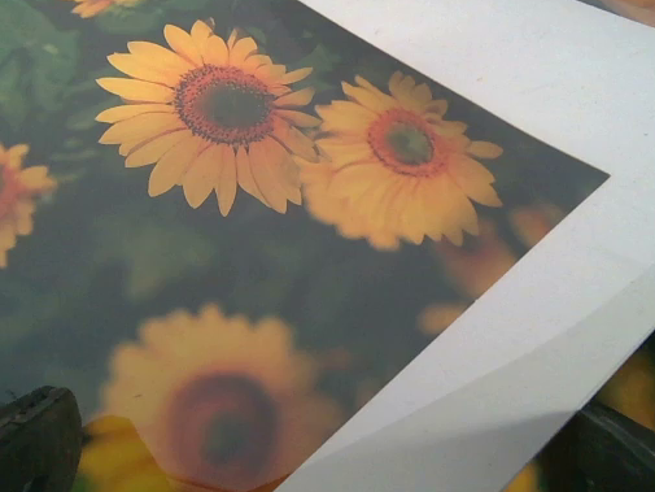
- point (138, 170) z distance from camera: 14 centimetres
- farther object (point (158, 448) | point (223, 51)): point (223, 51)
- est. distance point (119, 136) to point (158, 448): 9 centimetres
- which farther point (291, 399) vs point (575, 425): point (291, 399)
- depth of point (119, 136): 14 centimetres
